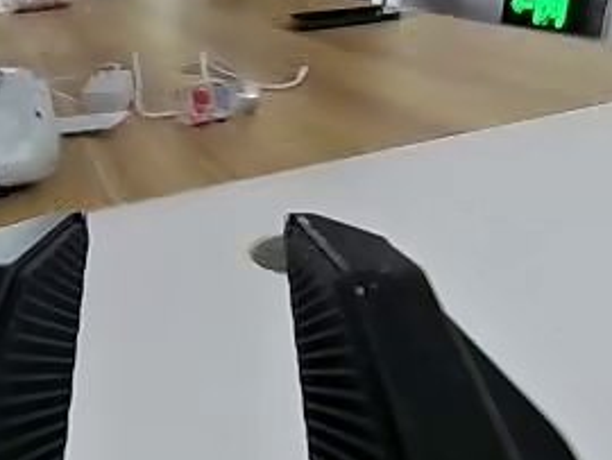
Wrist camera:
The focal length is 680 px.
<question>Find the distance between the surface at [75, 155] and the camera. [m] Digits only.</question>
<answer>0.575</answer>
<question>Is the distance from the camera to the surface at [209, 139] greater than the distance to the surface at [39, 286]? Return a boolean.</question>
<answer>true</answer>
<question>How long would a straight line from the surface at [39, 286] to the surface at [386, 137] be? [m] Digits only.</question>
<answer>0.530</answer>
<question>Can you estimate how far the surface at [209, 139] is from the surface at [41, 103]? [m] Digits only.</question>
<answer>0.157</answer>
<question>What is the distance between the camera and the surface at [386, 137]? [m] Digits only.</question>
<answer>0.589</answer>
<question>Work out which of the surface at [141, 121] and the surface at [41, 103] is closer to the camera.</question>
<answer>surface at [41, 103]</answer>
